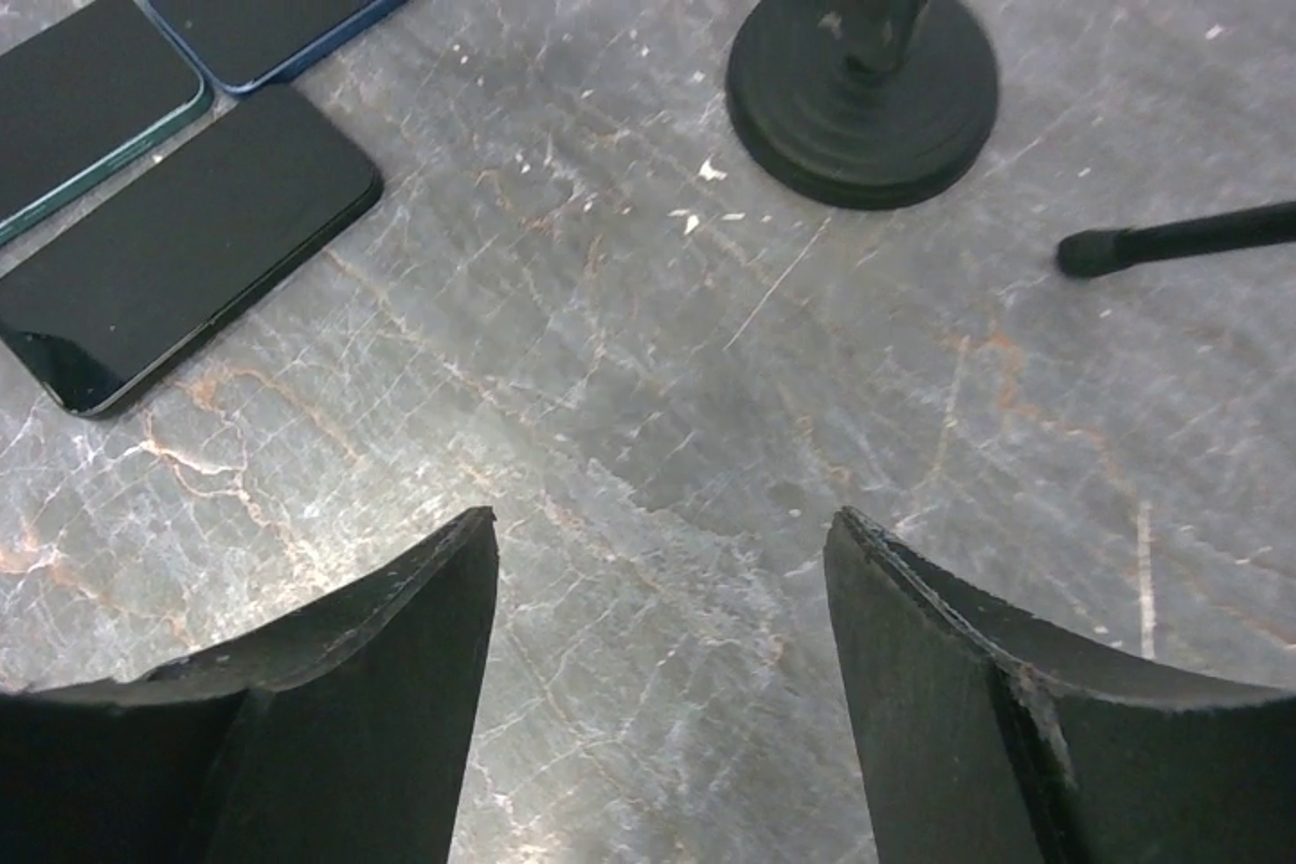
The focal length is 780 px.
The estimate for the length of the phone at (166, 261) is 14.6 cm.
